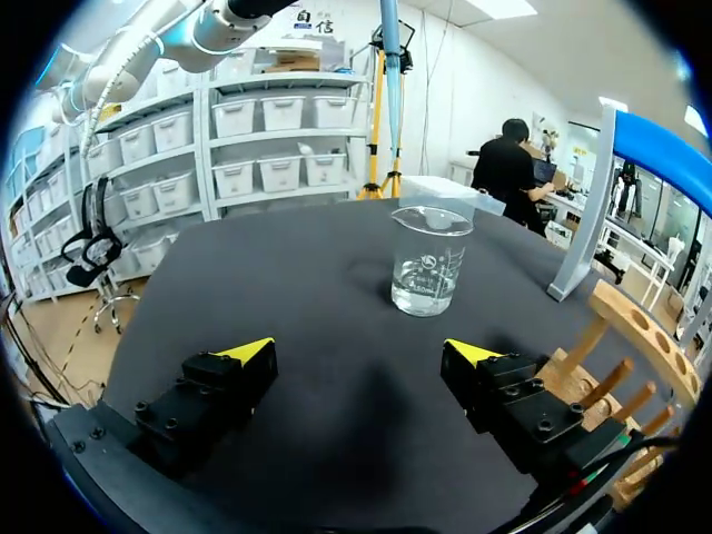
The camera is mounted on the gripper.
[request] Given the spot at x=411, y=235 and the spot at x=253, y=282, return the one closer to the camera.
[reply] That would be the spot at x=411, y=235.
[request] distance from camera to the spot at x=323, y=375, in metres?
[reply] 0.145 metres from the camera.
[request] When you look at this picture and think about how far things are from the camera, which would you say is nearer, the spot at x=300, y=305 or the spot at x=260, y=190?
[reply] Closer: the spot at x=300, y=305
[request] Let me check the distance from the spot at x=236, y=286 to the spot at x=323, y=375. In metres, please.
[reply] Estimated: 0.143 metres.
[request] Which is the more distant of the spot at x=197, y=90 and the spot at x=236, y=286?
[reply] Looks like the spot at x=197, y=90.
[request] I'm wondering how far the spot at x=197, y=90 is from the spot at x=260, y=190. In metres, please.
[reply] Estimated: 0.888 metres.
